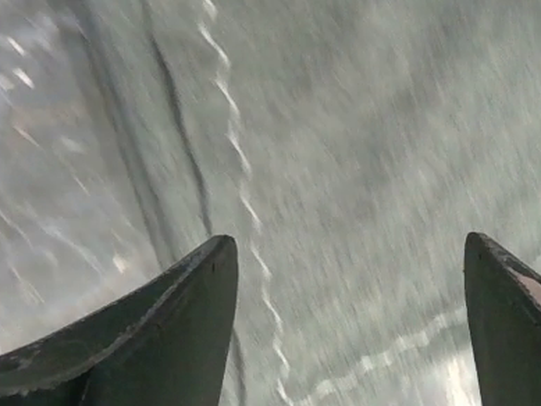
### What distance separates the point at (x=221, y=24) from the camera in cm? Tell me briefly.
22.2 centimetres or so.

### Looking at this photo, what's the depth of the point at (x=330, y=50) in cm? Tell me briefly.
I'd estimate 24.1 centimetres.

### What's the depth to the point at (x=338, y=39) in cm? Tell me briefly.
I'd estimate 24.1 centimetres.

